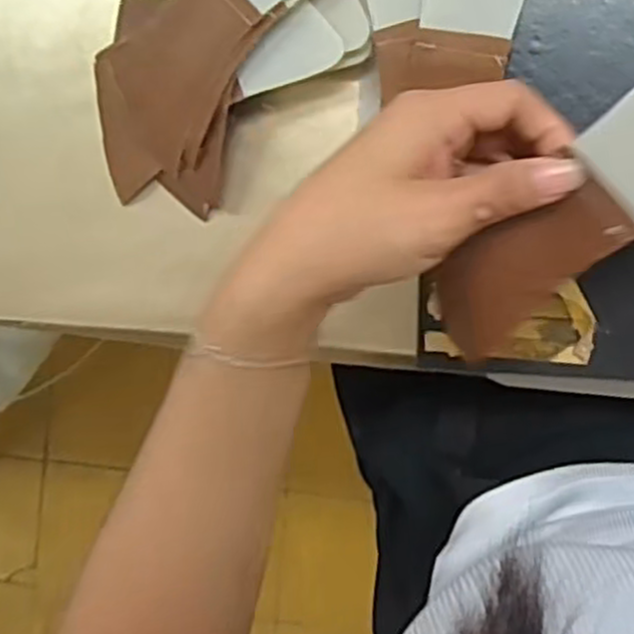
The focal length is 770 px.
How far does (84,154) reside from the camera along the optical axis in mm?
460

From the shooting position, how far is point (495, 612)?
0.751 feet

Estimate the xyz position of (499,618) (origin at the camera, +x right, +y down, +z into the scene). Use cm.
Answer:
(5.2, 8.3, 22.8)

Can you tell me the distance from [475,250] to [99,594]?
0.203 meters

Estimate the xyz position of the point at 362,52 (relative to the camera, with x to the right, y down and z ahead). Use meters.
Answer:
(0.023, -0.138, 0.387)

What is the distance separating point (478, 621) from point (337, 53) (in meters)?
0.275

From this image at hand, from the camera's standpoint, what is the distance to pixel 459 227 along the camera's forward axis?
27.2 cm

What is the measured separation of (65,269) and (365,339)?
195 millimetres

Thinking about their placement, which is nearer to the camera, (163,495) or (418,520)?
(163,495)

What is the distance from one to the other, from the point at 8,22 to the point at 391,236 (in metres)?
0.323

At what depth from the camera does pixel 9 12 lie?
46.4 centimetres

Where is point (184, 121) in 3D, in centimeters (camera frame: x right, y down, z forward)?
(-7.1, -10.7, 42.2)

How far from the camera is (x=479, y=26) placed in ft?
1.173

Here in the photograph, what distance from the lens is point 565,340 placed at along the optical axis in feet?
1.226

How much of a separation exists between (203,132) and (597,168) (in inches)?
8.77

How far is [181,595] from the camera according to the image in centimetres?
36.4

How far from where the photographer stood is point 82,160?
1.513ft

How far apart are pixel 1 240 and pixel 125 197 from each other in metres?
0.084

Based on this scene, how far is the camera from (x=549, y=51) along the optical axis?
14.10 inches
